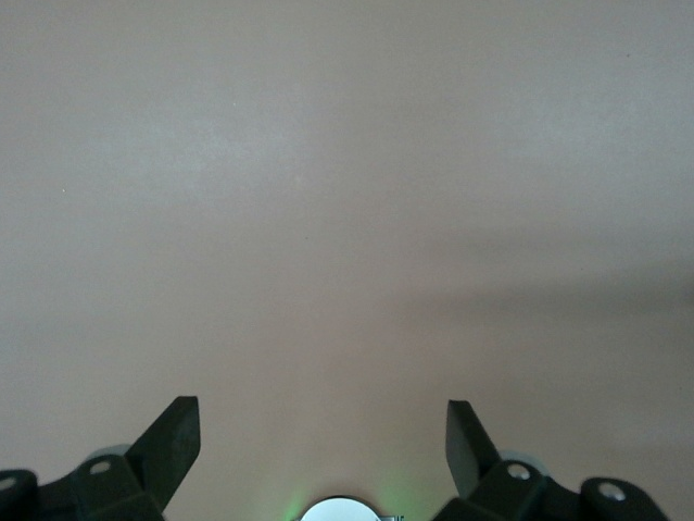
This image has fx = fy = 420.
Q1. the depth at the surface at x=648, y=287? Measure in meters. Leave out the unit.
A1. 0.631

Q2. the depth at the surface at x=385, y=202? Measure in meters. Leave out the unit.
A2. 0.617

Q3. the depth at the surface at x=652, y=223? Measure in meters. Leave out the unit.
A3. 0.614

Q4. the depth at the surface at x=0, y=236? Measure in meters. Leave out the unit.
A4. 0.638

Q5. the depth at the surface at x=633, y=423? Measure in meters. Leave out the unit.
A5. 0.669

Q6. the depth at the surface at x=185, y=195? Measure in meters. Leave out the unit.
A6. 0.621

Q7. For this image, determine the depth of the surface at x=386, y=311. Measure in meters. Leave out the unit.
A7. 0.645

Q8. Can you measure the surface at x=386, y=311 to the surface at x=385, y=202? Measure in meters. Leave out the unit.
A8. 0.165

